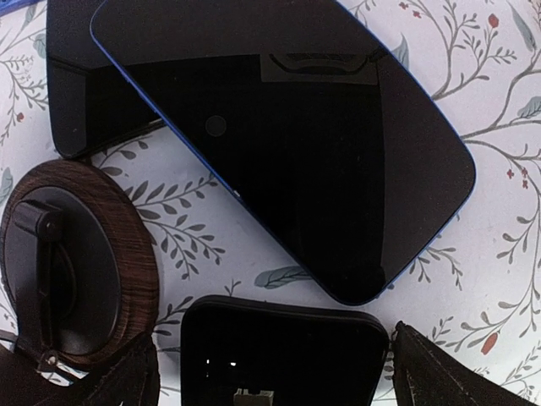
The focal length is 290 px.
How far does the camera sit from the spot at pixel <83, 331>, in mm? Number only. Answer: 88
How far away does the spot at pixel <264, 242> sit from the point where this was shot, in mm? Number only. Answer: 96
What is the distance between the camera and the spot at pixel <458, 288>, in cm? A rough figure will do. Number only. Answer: 9
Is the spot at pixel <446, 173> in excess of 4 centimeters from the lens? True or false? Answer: True
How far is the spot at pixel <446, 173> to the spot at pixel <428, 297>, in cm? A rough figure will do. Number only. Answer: 5
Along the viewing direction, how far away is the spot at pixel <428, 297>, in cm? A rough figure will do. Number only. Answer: 9
